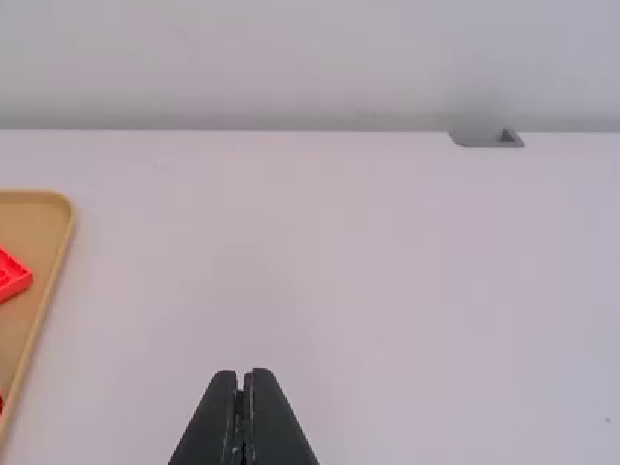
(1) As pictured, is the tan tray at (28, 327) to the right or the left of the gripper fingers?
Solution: left
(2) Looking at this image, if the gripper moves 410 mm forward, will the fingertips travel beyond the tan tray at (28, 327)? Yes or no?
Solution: yes
